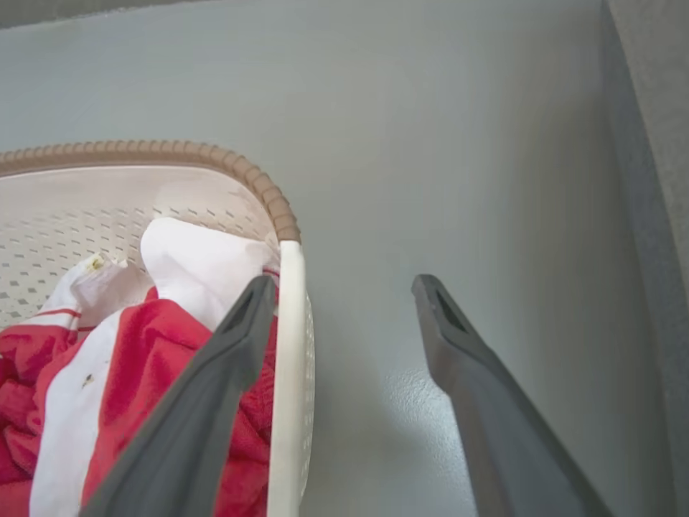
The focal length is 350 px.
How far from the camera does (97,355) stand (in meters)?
0.169

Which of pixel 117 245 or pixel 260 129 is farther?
pixel 260 129

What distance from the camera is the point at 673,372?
0.179 m

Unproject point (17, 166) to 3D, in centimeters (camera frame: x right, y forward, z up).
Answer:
(-18.7, 18.7, 5.2)

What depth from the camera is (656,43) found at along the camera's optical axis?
0.181m

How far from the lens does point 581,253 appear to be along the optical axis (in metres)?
0.262

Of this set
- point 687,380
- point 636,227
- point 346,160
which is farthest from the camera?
point 346,160

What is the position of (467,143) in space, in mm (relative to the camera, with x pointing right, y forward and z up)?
(109, 312, 102)

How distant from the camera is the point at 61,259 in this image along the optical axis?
241 mm

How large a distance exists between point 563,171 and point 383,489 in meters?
0.276

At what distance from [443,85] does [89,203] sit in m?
0.317

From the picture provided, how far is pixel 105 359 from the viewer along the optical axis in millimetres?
167

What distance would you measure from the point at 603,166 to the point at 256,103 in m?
0.323

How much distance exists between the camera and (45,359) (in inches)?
8.55

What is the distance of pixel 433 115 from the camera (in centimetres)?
32.8

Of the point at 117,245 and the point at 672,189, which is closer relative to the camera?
the point at 672,189

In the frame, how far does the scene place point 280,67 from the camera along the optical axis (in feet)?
1.234

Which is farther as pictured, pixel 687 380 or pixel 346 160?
pixel 346 160

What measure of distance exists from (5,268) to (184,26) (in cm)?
35.4

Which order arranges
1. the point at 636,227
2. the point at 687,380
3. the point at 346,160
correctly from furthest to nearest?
the point at 346,160 > the point at 636,227 > the point at 687,380

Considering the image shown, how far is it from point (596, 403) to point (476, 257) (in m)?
0.120

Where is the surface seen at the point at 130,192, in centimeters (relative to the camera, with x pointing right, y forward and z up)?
(-12.7, 20.3, 3.9)

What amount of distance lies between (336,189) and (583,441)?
251mm
